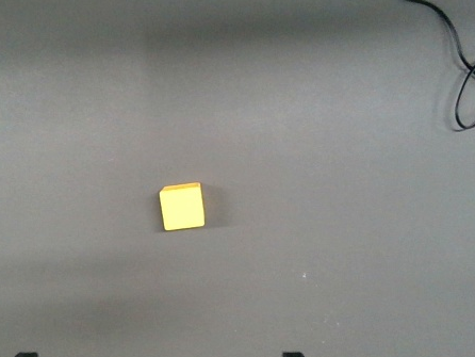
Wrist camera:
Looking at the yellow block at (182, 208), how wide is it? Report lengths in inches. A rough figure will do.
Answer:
2 in
